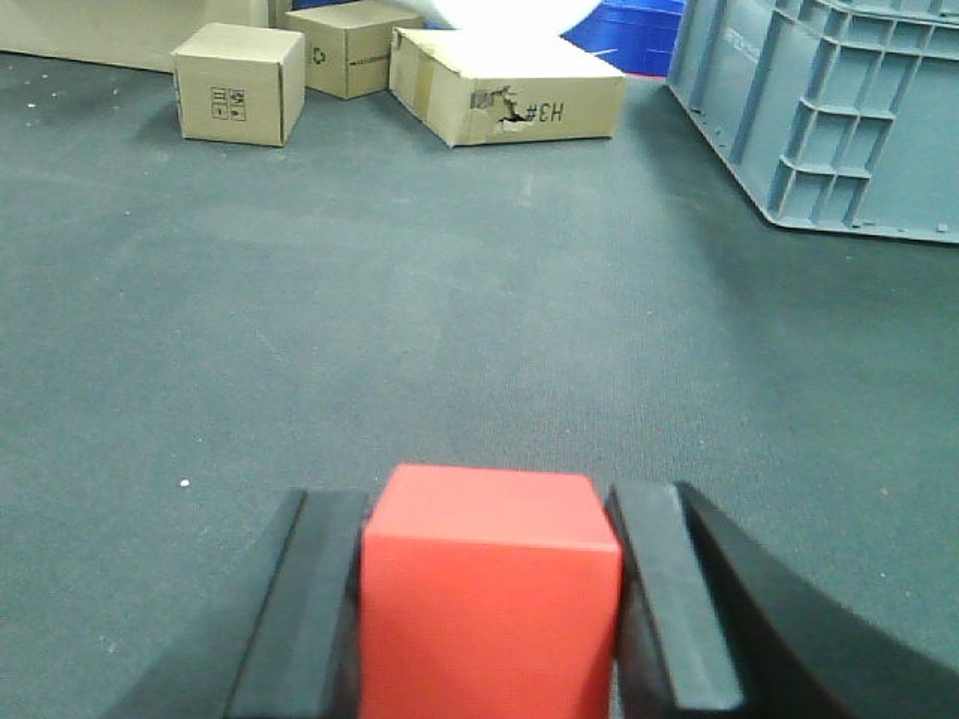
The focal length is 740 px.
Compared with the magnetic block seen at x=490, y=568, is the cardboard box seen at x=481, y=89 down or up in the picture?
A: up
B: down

A

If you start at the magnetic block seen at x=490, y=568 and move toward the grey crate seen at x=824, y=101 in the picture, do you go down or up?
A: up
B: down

A

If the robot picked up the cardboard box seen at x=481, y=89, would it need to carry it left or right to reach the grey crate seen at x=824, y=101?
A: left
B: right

B

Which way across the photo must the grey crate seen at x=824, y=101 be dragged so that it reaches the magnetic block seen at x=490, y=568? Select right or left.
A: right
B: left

B

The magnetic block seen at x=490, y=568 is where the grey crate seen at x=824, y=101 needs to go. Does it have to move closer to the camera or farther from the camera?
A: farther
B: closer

B

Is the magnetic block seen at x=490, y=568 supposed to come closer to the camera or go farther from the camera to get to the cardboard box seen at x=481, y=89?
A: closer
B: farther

B

